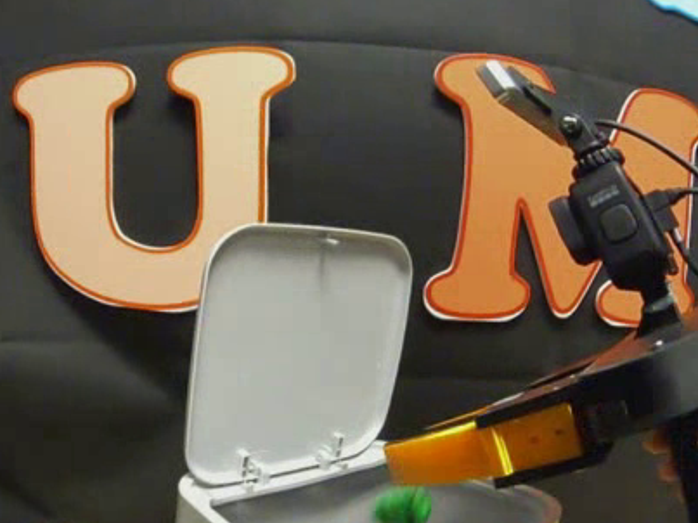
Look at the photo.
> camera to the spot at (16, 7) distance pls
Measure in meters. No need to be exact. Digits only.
0.57
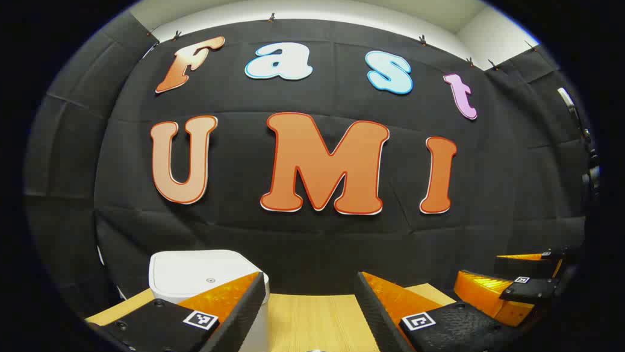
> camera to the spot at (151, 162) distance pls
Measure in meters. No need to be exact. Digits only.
0.55
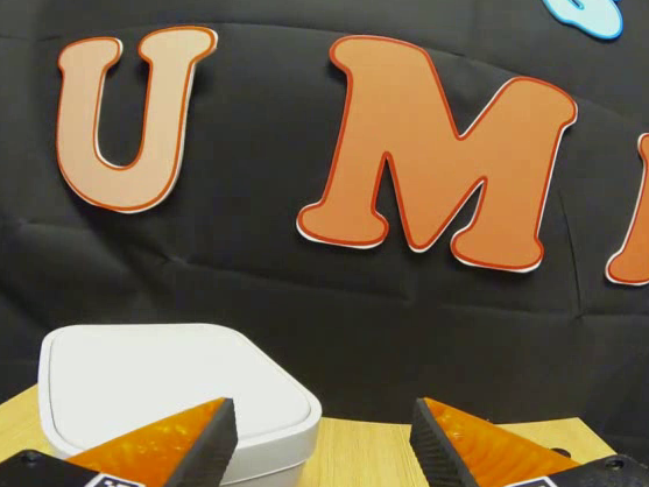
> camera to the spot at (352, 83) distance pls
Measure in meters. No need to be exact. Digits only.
0.45
